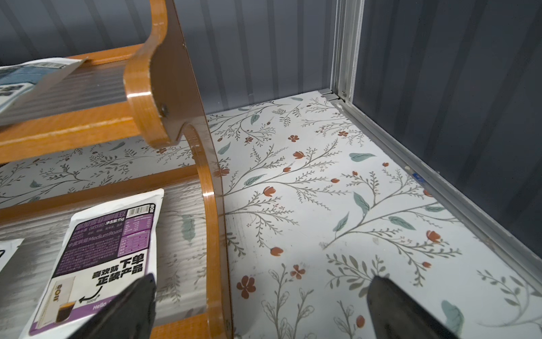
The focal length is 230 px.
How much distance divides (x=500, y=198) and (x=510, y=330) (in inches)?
5.67

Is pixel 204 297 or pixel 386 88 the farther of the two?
pixel 386 88

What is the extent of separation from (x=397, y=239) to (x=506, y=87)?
0.18 meters

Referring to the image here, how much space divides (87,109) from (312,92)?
0.45 m

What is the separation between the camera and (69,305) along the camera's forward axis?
176mm

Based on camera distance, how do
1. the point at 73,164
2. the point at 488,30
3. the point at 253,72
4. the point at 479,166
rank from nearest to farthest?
the point at 488,30
the point at 479,166
the point at 73,164
the point at 253,72

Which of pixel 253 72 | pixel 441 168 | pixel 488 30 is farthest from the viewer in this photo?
pixel 253 72

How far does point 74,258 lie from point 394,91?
45.9 cm

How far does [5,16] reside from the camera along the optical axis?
0.33 metres

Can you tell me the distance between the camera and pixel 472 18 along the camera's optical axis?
0.816 ft

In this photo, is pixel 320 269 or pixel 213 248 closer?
pixel 213 248

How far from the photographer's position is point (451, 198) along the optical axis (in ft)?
0.87

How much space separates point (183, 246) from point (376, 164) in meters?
0.26

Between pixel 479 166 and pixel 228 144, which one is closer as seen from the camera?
pixel 479 166

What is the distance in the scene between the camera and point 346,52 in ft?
1.50

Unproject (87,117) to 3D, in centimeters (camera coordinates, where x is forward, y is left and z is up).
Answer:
(9.7, 8.0, 2.1)

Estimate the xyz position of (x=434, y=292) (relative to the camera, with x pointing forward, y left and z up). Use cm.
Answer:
(19.0, -13.2, -9.2)

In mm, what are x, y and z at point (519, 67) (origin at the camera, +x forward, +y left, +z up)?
(220, -237, 91)

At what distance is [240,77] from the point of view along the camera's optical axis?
1.500 feet

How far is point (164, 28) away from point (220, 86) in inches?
13.87

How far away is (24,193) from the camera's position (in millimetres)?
313

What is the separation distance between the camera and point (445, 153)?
31.0 centimetres

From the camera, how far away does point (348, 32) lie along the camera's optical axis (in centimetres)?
44.3
